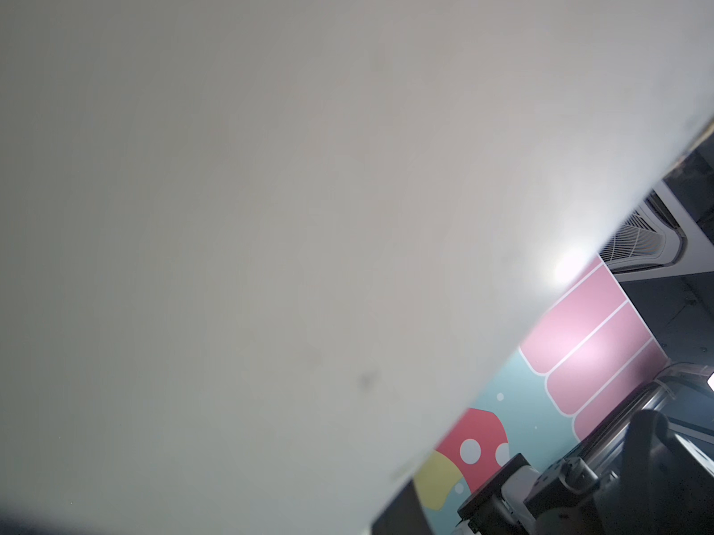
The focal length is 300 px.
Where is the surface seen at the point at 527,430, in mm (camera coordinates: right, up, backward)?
(369, -329, -640)

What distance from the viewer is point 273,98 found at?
0.113ft

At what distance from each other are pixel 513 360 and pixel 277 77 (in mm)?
750

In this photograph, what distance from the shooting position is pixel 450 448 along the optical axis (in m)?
0.648

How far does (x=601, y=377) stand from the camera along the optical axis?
2.157 feet

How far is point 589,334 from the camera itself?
26.38 inches

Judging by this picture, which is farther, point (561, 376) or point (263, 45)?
point (561, 376)

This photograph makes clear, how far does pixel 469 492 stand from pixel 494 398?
0.194 m

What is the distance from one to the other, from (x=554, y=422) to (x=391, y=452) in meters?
0.757

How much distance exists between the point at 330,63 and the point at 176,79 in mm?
17

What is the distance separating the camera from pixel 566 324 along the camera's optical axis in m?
0.672

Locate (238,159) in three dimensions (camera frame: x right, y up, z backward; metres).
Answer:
(-0.014, 0.012, -0.036)

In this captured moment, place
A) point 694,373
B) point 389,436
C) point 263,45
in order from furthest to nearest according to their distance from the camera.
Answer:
point 694,373 → point 389,436 → point 263,45

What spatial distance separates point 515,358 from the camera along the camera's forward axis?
658 millimetres

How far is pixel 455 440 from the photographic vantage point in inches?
25.59

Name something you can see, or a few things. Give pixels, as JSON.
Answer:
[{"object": "hanging postcard", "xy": [260, 232]}]

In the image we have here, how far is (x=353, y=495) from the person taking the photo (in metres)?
0.064

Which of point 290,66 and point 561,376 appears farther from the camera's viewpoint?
point 561,376
